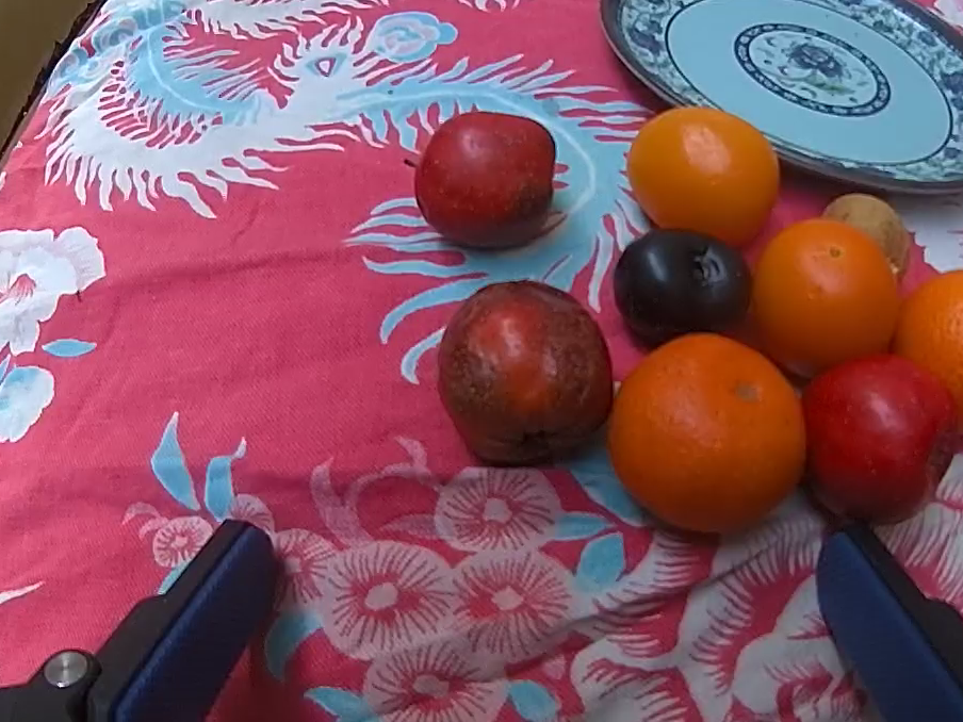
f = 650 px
### Which direction, left or right in the image, do you nudge the orange at x=705, y=429 to move it farther from the dark red fruit at x=527, y=371?
right

### Someone directly behind the camera, looking where it looks, wants to face the orange at x=705, y=429. Should they turn right or left?
right

